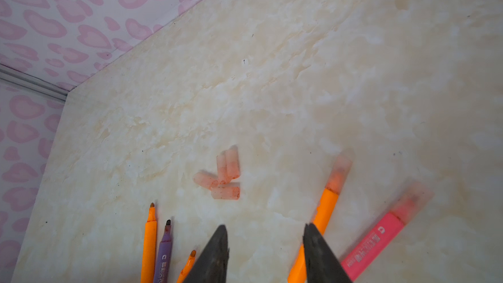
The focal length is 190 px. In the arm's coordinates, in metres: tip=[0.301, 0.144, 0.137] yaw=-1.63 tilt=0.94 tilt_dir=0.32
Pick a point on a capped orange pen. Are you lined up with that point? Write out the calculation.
Capped orange pen: at (326, 221)
Going straight down, the gripper lands at: (317, 220)
Error right in the image ≈ 0.011 m
Error up in the image ≈ 0.000 m
Image right, in the arm's axes = (cos(yaw), sin(yaw)) = (cos(-1.63), sin(-1.63)) = (-0.059, -0.998)
Image up, in the arm's axes = (-sin(yaw), cos(yaw)) = (0.998, -0.059)
Move = error right × image right + error up × image up = 0.011 × (-0.059, -0.998) + 0.000 × (0.998, -0.059) = (-0.001, -0.011) m
Goal = tip + move = (0.301, 0.144) + (-0.001, -0.011) = (0.300, 0.133) m
Length of the move = √((-0.001)² + (-0.011)²) = 0.011 m
Lined up (within 0.02 m)? 0.011 < 0.02, so yes
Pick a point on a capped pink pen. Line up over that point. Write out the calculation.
Capped pink pen: at (377, 238)
Going straight down, the gripper lands at: (317, 220)
Error right in the image ≈ 0.053 m
Error up in the image ≈ -0.013 m
Image right, in the arm's axes = (cos(yaw), sin(yaw)) = (cos(-1.63), sin(-1.63)) = (-0.059, -0.998)
Image up, in the arm's axes = (-sin(yaw), cos(yaw)) = (0.998, -0.059)
Move = error right × image right + error up × image up = 0.053 × (-0.059, -0.998) + (-0.013) × (0.998, -0.059) = (-0.016, -0.052) m
Goal = tip + move = (0.301, 0.144) + (-0.016, -0.052) = (0.285, 0.092) m
Length of the move = √((-0.016)² + (-0.052)²) = 0.054 m
Already lined up (within 0.02 m)? 0.054 ≥ 0.02, so no
